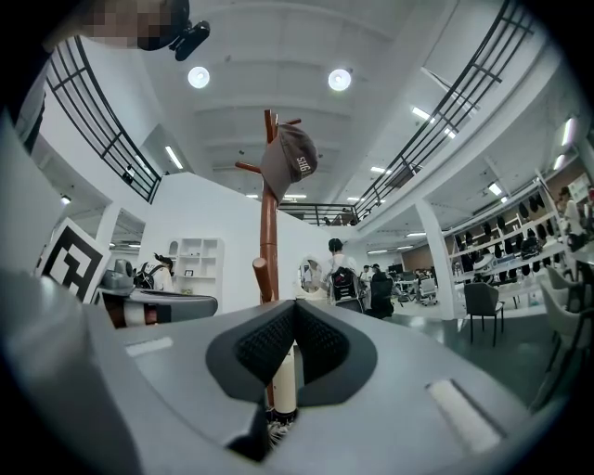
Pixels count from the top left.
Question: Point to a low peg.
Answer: [262, 273]

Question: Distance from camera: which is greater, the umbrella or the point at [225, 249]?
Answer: not found

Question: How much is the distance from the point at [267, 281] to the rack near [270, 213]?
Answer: 0.14 metres

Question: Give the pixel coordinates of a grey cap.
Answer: [289, 159]

